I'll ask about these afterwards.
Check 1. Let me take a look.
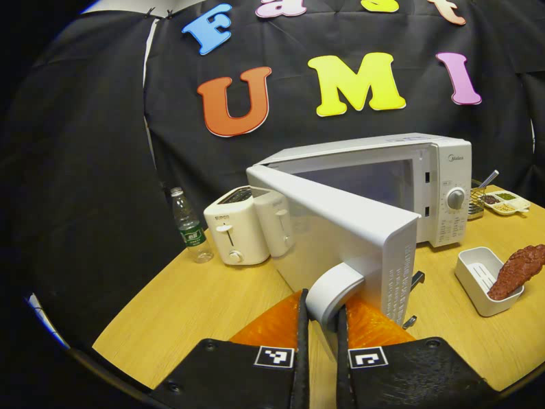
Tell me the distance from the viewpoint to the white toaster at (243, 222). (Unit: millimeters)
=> 456 mm.
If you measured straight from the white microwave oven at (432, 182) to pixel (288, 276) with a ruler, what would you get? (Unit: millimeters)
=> 316 mm.
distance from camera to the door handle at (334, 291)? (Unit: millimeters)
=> 111 mm.
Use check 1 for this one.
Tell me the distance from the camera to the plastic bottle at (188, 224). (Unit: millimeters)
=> 508 mm.
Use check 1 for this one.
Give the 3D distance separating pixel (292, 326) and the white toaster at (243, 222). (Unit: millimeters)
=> 366 mm.
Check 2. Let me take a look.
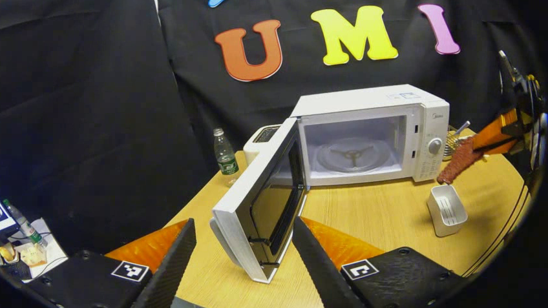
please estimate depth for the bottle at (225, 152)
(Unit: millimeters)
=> 605 mm.
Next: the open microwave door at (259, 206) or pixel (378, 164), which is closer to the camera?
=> The open microwave door at (259, 206).
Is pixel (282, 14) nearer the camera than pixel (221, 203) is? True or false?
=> False.
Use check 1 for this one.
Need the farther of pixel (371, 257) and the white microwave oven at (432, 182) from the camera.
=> The white microwave oven at (432, 182).
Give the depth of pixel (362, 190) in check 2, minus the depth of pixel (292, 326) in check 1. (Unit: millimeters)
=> 419 mm.
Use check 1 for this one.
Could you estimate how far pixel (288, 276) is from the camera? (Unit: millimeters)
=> 338 mm.
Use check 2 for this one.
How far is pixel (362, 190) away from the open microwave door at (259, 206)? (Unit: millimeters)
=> 358 mm.
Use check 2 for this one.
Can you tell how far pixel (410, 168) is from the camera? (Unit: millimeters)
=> 475 mm.
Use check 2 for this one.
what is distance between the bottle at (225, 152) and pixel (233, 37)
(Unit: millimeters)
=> 603 mm.
